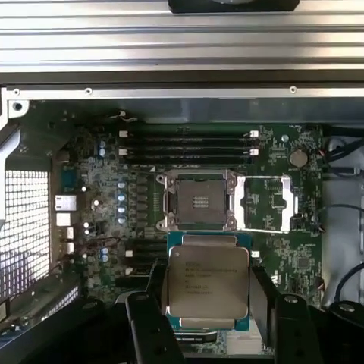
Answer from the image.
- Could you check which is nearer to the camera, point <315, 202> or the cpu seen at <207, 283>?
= cpu seen at <207, 283>
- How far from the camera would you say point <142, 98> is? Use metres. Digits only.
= 0.207
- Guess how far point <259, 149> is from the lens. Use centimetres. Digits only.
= 35.0
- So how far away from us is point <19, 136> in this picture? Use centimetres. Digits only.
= 22.2
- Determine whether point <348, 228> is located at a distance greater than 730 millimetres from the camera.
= no
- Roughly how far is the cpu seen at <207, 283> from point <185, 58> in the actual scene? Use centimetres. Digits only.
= 29.4
